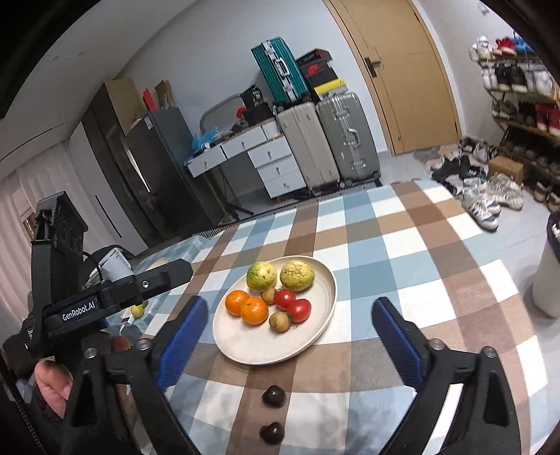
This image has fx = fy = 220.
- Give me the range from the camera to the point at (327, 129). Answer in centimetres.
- 161.1 centimetres
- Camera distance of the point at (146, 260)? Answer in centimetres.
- 129.0 centimetres
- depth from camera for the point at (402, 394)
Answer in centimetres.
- 15.8 centimetres
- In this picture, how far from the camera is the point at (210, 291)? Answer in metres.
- 0.455 metres
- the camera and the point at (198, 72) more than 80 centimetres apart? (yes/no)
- yes
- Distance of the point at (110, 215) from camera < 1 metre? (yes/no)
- no
